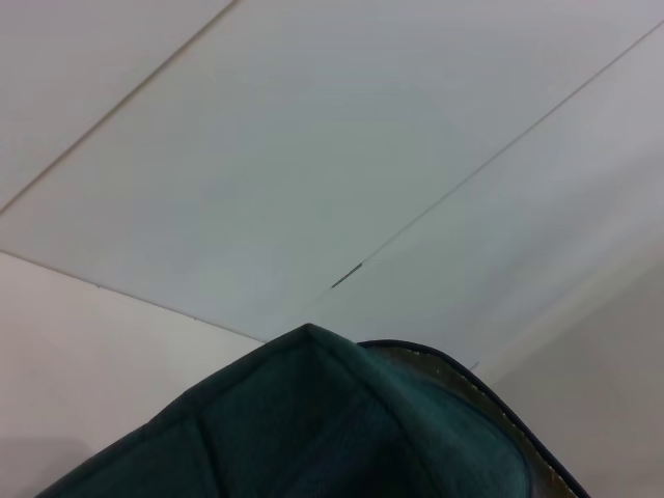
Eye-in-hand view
Q: What distance is the spot at pixel column 553, row 270 from the camera at? No need to be exact. Tell me briefly.
A: The spot at pixel column 553, row 270 sits about 110 cm away.
Q: Estimate the depth separation of the spot at pixel column 538, row 91 relative to the spot at pixel column 62, row 250. No need to be exact. Tell me briefly.
A: Roughly 16 cm farther from the camera.
Q: Which sits in front relative to the camera, the spot at pixel column 585, row 422 or the spot at pixel column 395, row 162? Tell me briefly.
A: The closer one is the spot at pixel column 395, row 162.
Q: What distance is the spot at pixel column 337, row 66 from the camera at? No need to be exact. Tell me briefly.
A: The camera is 43 cm from the spot at pixel column 337, row 66.
Q: Depth to the spot at pixel column 378, row 296, please. No need to be exact. Tell me briefly.
A: It's about 79 cm away.
